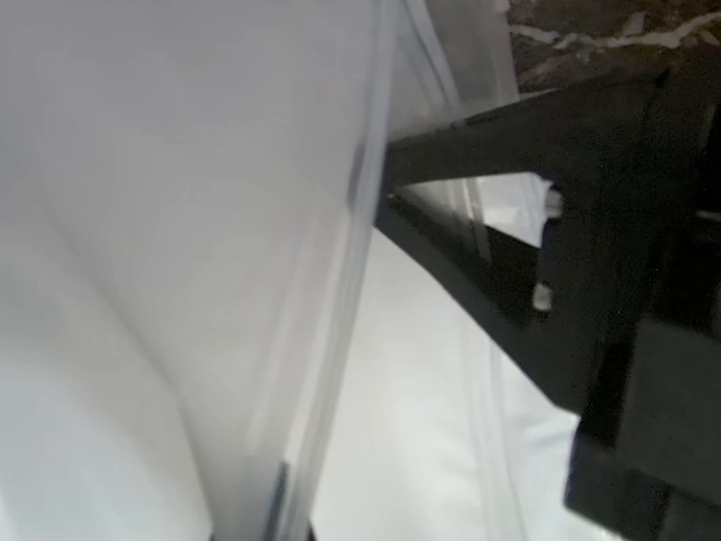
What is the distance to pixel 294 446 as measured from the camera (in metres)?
0.215

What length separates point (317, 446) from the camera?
21.9 centimetres

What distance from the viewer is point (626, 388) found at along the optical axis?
10.4 centimetres

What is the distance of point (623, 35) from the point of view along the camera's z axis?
0.261 meters

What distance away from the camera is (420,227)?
0.509ft

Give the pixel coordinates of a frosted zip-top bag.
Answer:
(14, 184)

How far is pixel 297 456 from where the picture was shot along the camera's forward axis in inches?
8.50

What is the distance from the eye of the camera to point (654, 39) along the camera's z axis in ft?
0.867
